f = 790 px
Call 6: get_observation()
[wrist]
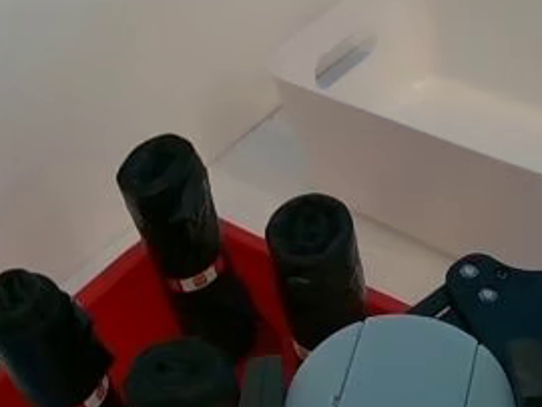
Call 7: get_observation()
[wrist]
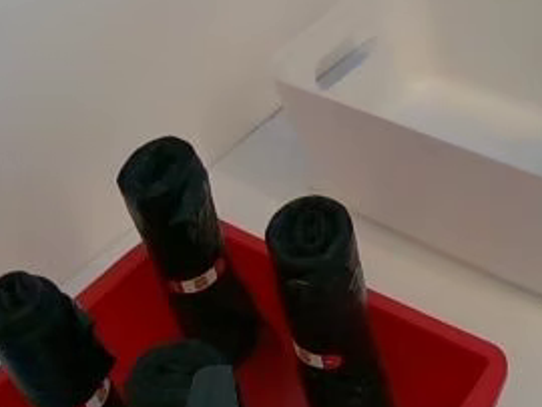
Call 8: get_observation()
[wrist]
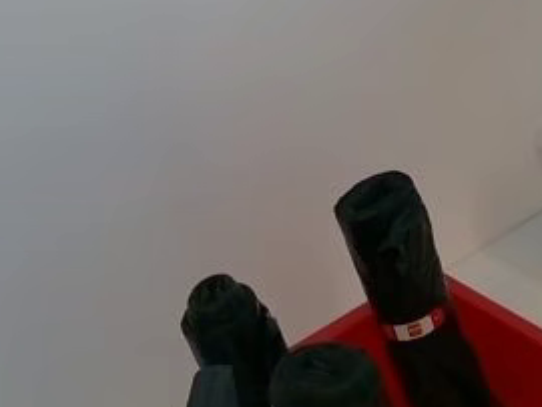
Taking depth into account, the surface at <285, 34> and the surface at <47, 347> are 25.2 centimeters apart.
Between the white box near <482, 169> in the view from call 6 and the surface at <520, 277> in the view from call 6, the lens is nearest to the surface at <520, 277> in the view from call 6.
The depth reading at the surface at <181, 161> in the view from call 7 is 42.9 centimeters.
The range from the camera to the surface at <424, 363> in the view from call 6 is 17.5 centimeters.
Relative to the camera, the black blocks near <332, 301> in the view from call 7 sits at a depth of 37.4 centimeters.
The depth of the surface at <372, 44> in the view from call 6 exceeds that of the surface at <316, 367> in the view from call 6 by 48.5 centimeters.
